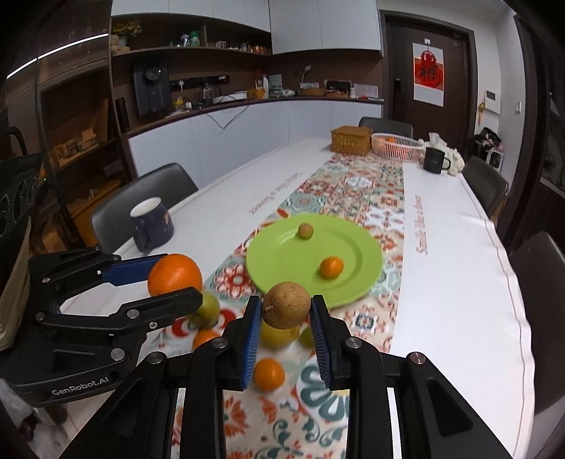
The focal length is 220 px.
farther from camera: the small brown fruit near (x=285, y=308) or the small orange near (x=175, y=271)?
the small orange
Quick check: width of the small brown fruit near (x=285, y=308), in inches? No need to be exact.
1in
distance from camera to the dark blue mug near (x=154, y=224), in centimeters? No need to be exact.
39cm
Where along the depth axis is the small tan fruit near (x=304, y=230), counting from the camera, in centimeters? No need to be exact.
38cm
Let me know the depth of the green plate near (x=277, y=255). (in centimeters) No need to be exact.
36cm
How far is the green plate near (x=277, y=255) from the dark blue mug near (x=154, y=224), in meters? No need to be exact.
0.26m
